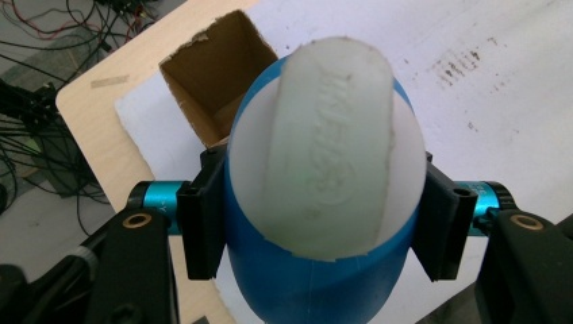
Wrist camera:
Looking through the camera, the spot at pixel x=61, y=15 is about 123 centimeters away.
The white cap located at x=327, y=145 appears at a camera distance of 6 centimeters.
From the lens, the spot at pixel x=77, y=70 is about 119 centimeters away.
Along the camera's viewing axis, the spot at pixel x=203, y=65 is 31 centimeters out.
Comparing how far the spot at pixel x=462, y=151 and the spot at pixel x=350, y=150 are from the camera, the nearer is the spot at pixel x=350, y=150.
